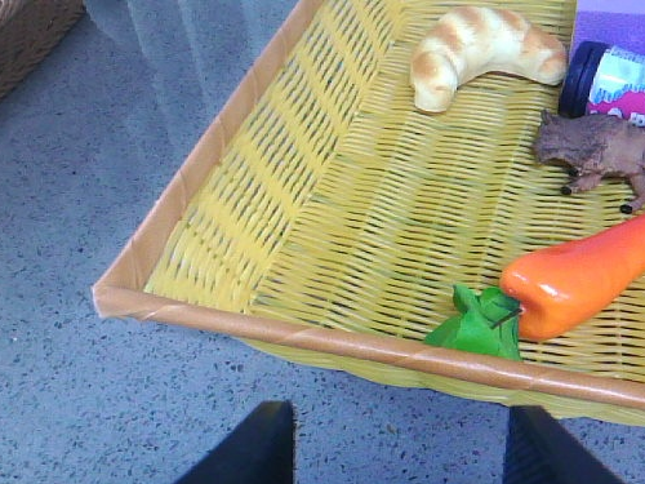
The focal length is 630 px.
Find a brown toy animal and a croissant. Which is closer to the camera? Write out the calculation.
Brown toy animal: at (601, 145), depth ~ 36.2 cm
Croissant: at (472, 41), depth ~ 42.0 cm
Depths: 36.2 < 42.0
Closer to the camera: brown toy animal
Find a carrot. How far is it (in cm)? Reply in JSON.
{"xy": [564, 283], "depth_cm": 28.7}
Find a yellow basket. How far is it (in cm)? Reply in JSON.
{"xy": [315, 232], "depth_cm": 35.5}
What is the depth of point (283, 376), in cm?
31.1
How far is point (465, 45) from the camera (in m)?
0.418
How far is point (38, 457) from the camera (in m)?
0.285
